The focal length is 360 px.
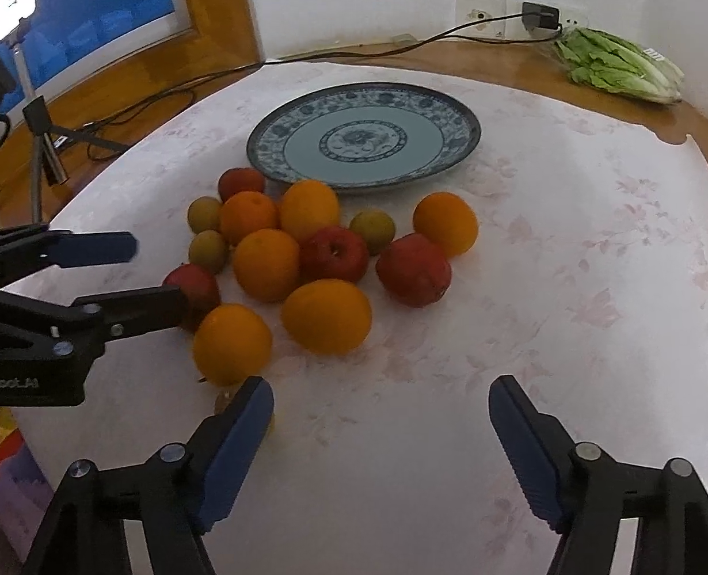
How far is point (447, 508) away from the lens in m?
0.110

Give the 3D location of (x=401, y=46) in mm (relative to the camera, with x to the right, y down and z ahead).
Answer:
(68, -387, 470)

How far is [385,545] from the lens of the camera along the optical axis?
0.344 feet

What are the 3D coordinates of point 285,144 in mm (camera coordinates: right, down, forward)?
(-57, -115, 265)

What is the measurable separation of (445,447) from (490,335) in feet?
0.183

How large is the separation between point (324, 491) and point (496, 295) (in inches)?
4.73

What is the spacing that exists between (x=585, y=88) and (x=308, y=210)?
0.433m

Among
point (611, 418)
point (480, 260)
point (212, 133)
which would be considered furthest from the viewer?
point (212, 133)

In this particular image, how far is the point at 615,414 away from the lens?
4.61 inches

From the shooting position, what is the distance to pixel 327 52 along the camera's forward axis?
48.2cm

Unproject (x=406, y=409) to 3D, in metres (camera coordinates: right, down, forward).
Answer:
(0.021, 0.050, 0.137)

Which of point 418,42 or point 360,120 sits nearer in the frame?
point 360,120

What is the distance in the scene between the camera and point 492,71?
14.81 inches

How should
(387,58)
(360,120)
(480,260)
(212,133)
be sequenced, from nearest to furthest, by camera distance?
(480,260), (360,120), (212,133), (387,58)

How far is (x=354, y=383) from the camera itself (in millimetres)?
147

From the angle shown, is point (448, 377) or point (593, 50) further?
point (593, 50)

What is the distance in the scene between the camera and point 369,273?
181 millimetres

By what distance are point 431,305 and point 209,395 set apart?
114 millimetres

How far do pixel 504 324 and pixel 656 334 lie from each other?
0.089m

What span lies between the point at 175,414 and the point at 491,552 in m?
0.148

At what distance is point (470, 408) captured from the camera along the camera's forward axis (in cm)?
13.3

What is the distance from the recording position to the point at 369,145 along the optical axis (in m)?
0.251

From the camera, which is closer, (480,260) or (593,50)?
(480,260)
